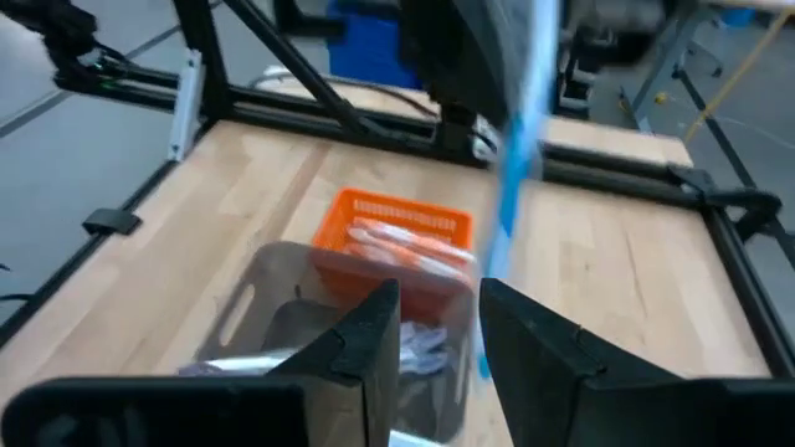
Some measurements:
[INFO] depth at the orange slotted tray at column 396, row 236 (inches): 17.2
[INFO] the orange slotted tray at column 396, row 236 lateral displacement (inches; use signs: + is left): +0.6
